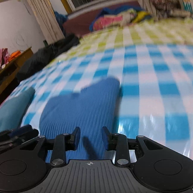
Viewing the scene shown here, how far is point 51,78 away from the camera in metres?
0.536

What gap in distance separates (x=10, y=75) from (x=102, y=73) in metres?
1.216

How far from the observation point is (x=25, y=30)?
63.54 inches

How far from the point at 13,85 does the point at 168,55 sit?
57.51 inches

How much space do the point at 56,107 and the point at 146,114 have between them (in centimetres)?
21.0

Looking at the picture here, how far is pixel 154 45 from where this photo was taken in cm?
45.2

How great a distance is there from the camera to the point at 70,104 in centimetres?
25.1

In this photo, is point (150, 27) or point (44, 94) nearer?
point (44, 94)

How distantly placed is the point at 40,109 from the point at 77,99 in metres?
0.187

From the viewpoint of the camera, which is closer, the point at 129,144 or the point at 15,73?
the point at 129,144

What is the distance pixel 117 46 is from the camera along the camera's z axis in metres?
0.558

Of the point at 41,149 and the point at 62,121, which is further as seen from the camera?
the point at 62,121

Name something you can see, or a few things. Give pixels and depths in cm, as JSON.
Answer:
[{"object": "blue garment", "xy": [81, 107], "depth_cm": 23.1}]

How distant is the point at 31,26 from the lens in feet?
5.625

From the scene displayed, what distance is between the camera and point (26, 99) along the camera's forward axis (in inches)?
16.58

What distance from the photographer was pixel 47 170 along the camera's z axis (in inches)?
1.77

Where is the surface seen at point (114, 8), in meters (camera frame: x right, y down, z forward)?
(0.331, -1.507, 1.433)

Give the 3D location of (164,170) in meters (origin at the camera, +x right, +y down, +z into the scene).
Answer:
(0.038, 0.040, 0.043)
